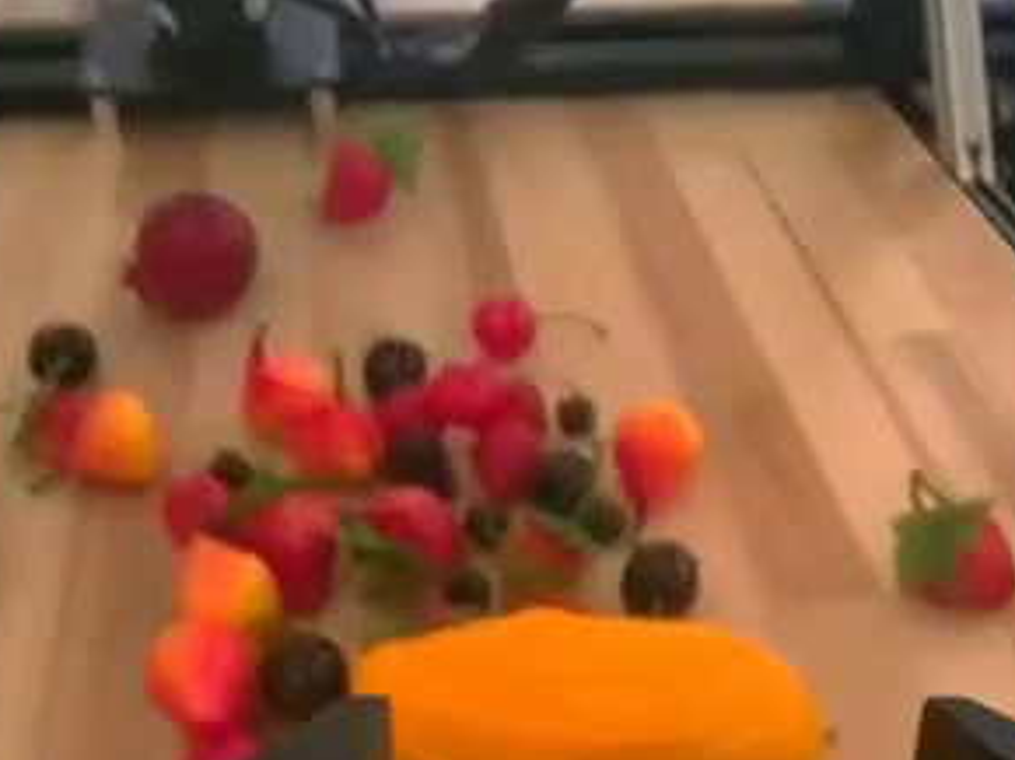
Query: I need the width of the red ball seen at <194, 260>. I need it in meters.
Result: It measures about 0.044 m.
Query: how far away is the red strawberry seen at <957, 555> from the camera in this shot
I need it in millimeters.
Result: Roughly 349 mm from the viewpoint.
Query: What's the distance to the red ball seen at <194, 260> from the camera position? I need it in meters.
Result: It's about 0.435 m away.
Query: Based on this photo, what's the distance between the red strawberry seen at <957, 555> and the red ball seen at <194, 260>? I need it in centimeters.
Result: roughly 30.0 cm
